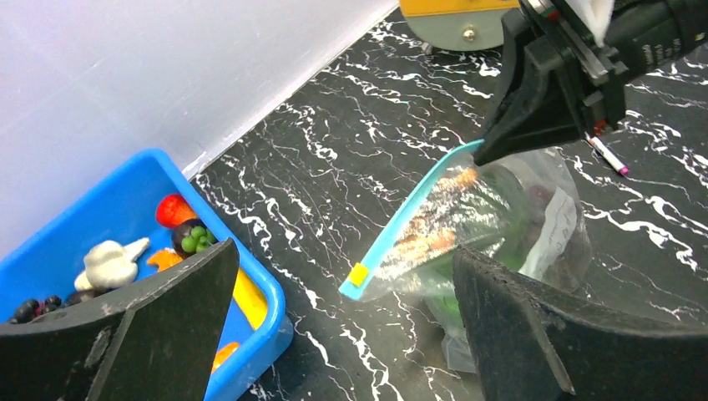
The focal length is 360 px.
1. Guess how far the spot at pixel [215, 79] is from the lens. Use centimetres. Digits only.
64.3
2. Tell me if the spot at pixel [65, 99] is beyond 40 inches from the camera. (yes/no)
no
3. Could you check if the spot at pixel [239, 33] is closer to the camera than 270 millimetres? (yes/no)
no
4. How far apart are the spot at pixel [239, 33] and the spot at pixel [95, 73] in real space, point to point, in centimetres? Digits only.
23.3
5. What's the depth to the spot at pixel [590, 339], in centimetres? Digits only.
6.2
